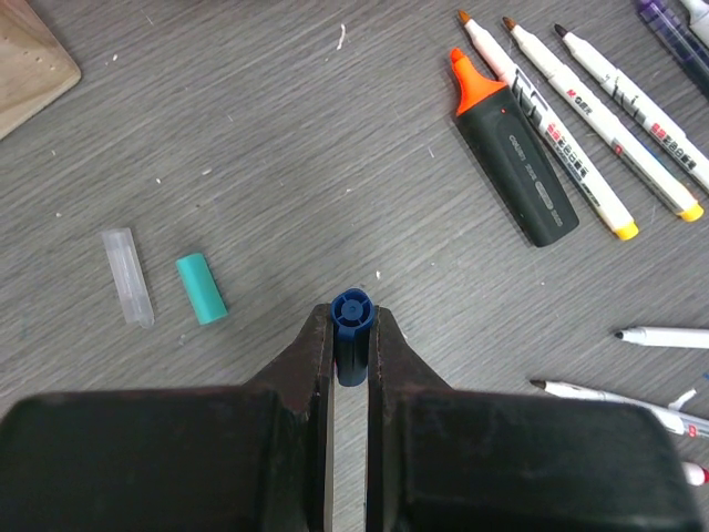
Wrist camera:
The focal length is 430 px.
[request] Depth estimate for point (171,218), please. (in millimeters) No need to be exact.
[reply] 194 millimetres.
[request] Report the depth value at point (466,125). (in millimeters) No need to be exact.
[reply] 197 millimetres.
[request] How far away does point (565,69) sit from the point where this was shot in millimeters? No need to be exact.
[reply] 202 millimetres.
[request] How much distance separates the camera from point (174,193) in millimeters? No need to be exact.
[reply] 194 millimetres.
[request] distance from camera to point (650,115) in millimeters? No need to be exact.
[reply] 207 millimetres.
